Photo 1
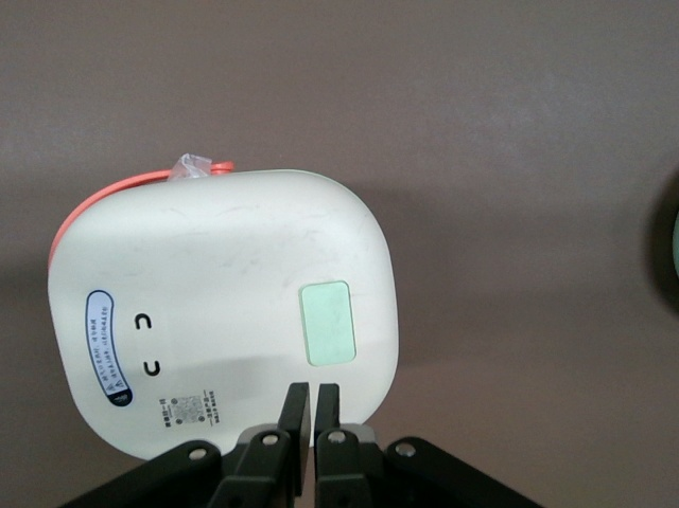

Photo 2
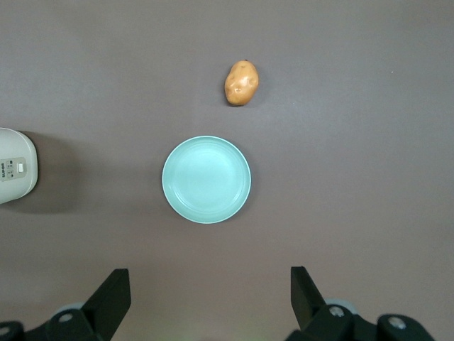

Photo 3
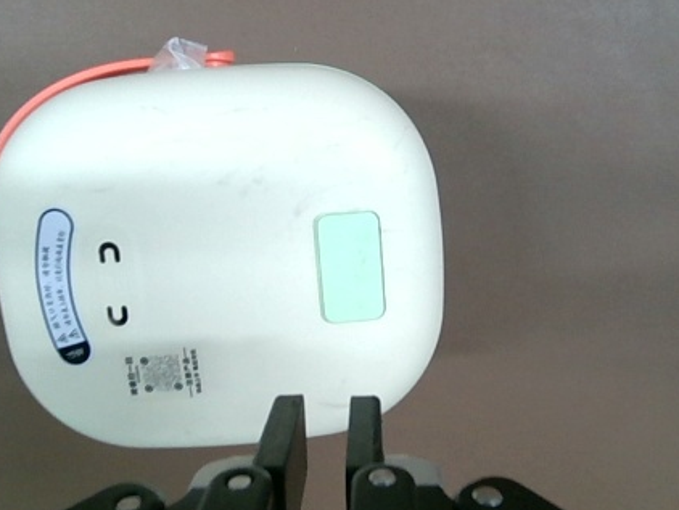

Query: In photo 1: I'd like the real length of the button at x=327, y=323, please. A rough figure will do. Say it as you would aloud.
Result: forty-five millimetres
